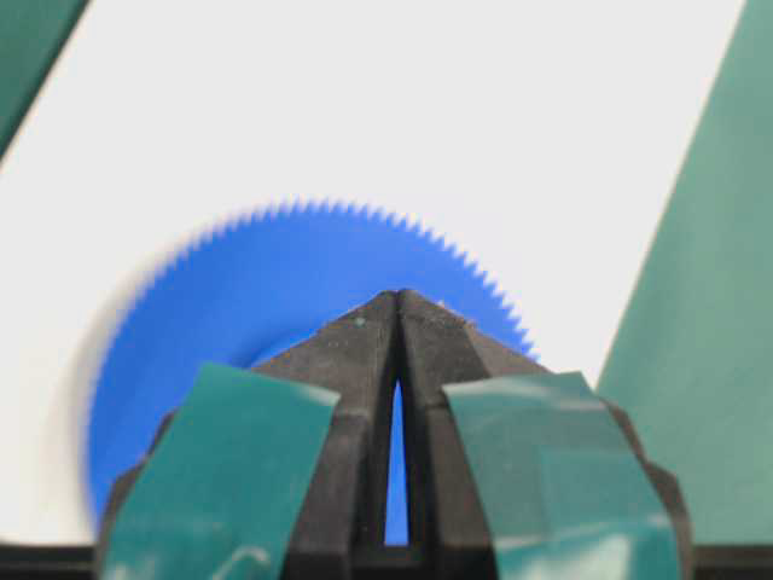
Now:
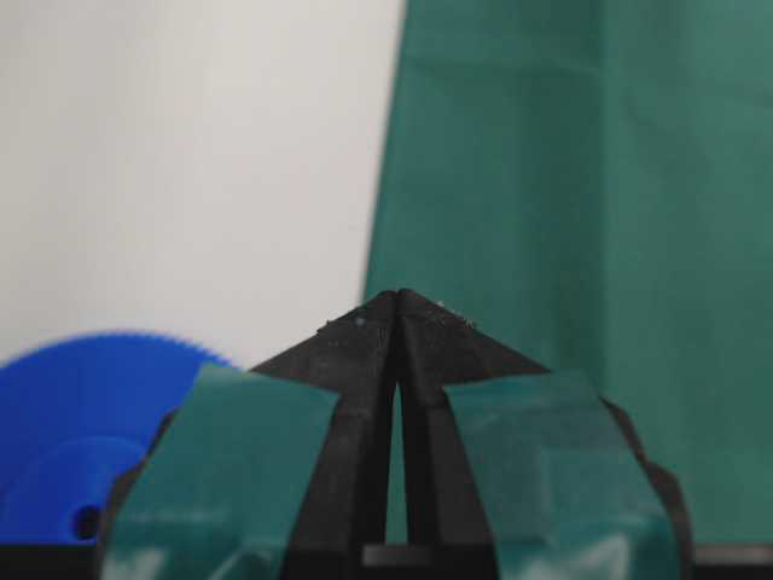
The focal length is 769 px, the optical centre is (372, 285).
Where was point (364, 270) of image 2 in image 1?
[670, 208]
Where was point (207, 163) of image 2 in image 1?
[520, 22]
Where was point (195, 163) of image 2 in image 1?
[506, 18]
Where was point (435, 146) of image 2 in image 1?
out of view
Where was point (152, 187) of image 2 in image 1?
[450, 38]
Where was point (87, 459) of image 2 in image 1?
hidden
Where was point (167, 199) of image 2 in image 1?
[464, 58]
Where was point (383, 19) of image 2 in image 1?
out of view
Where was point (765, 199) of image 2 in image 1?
out of view
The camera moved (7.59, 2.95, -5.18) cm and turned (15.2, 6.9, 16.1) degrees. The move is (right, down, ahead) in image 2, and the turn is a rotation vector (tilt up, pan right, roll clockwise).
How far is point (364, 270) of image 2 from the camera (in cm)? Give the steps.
Match in image 1: (670, 208)
Lens distortion: small
Corrected for the turn = (670, 208) rotated by (-15.2, -6.9, -16.1) degrees = (564, 346)
Parallax in x = 564 - 364 = 200 px
Pixels from centre = 564 - 372 = 192 px
Depth = (focal length · move right - pixels from centre · move ahead) / parallax = (769 · 7.59 - 192 · (-5.18)) / 200 = (5836.71 - (-994.56)) / 200 = 6831.27 / 200 = 34.2 cm
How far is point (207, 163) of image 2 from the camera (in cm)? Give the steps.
Match in image 1: (520, 22)
Lens distortion: small
Corrected for the turn = (520, 22) rotated by (-15.2, -6.9, -16.1) degrees = (375, 219)
Parallax in x = 375 - 207 = 168 px
Pixels from centre = 375 - 372 = 3 px
Depth = (focal length · move right - pixels from centre · move ahead) / parallax = (769 · 7.59 - 3 · (-5.18)) / 168 = (5836.71 - (-15.54)) / 168 = 5852.25 / 168 = 34.8 cm
